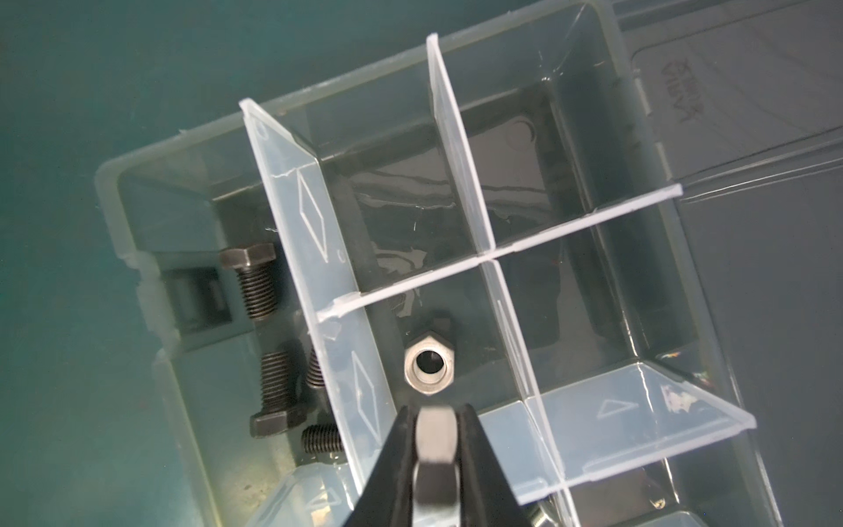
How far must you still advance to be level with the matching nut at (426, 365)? 0.048 m forward.
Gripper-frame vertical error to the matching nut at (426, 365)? You'd move 0.026 m down.
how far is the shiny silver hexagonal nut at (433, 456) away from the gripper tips 0.023 m in a straight line.
